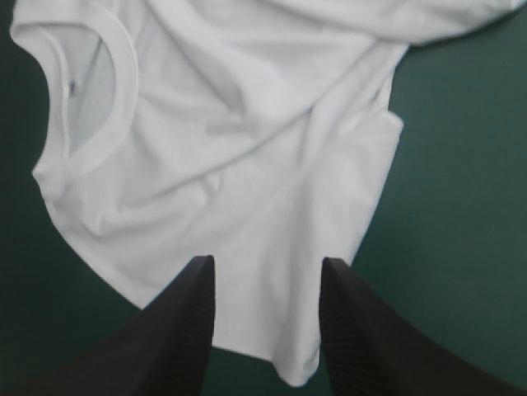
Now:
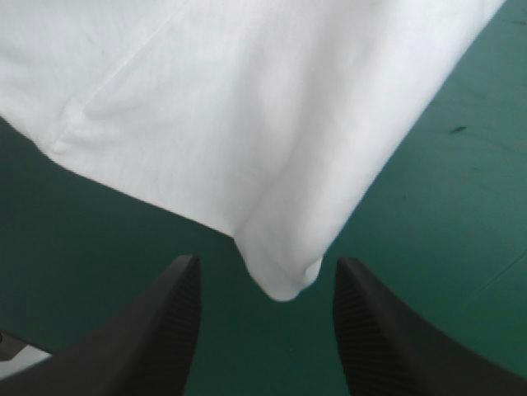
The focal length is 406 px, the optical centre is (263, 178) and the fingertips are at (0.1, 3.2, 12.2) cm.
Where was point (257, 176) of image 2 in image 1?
[276, 323]
